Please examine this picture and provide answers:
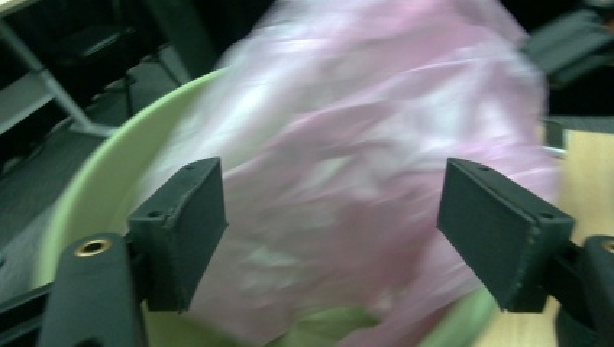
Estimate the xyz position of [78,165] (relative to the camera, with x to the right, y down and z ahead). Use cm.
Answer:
(-117.9, -4.3, 161.1)

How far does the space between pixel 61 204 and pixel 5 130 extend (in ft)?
6.84

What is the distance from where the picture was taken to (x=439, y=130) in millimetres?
141

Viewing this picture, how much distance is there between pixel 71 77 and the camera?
5.777 feet

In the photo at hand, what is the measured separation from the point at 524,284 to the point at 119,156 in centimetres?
21.1

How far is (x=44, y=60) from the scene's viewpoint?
159.2 centimetres

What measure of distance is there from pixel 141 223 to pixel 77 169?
6.230 feet

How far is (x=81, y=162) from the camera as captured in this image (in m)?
1.63

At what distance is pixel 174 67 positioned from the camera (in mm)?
2057

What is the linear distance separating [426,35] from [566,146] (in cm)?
34.5

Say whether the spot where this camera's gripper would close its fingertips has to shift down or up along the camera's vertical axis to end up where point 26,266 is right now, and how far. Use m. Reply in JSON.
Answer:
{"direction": "down", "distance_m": 0.366}

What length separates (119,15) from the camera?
1.63 metres

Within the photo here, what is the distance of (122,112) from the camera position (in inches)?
73.10

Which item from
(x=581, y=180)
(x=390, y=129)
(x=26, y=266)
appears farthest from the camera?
(x=26, y=266)

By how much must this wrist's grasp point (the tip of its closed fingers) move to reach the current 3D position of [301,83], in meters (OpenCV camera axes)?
(-0.012, -0.044, 0.033)

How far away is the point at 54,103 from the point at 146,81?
53.3 centimetres

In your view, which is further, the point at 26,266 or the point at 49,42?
the point at 49,42

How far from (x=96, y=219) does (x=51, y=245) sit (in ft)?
0.11

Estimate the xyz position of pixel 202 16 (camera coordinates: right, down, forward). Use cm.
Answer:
(-44.1, -66.2, 131.4)

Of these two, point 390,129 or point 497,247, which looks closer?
point 497,247

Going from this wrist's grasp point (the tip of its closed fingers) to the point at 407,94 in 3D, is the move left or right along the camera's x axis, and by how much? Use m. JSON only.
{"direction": "right", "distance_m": 0.035}

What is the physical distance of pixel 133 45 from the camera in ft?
6.25

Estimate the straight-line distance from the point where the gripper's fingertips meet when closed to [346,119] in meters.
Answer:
0.04

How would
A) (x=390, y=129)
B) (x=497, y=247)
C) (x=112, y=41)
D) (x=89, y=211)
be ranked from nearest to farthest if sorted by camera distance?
(x=497, y=247)
(x=390, y=129)
(x=89, y=211)
(x=112, y=41)

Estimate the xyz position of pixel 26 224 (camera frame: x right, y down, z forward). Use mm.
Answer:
(-1247, 228, 1388)

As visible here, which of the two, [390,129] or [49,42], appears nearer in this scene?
[390,129]

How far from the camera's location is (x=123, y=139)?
0.645ft
